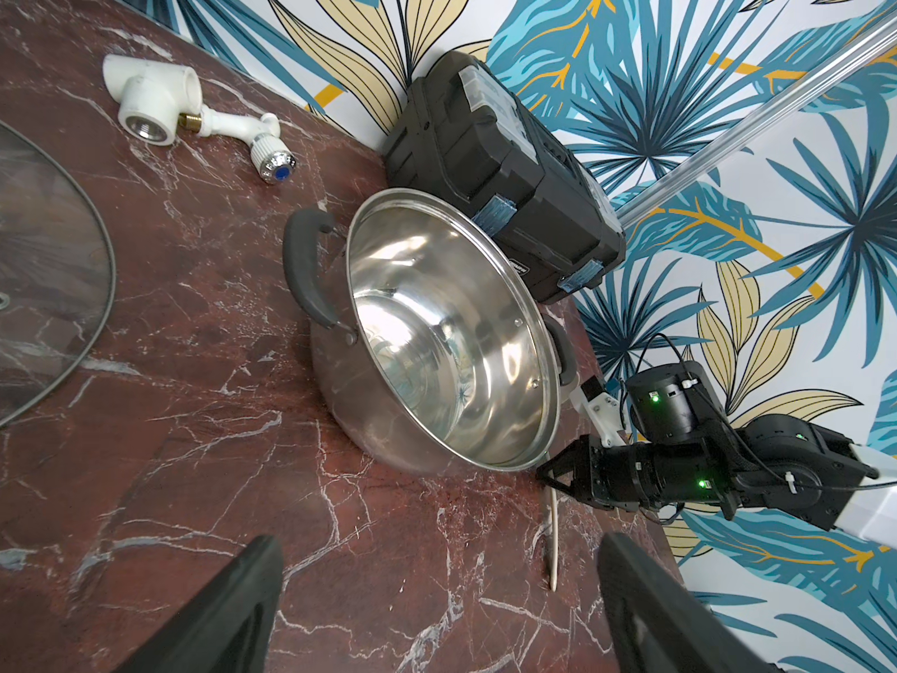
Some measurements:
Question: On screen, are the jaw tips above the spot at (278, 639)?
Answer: yes

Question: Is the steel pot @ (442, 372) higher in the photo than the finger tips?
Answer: yes

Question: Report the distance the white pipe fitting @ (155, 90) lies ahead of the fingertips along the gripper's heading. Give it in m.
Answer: 0.294 m

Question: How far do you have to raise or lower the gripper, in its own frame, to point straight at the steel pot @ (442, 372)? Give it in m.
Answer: down: 0.158 m

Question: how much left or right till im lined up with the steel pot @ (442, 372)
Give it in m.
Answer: right: 0.003 m

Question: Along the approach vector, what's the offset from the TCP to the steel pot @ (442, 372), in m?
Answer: 0.329 m

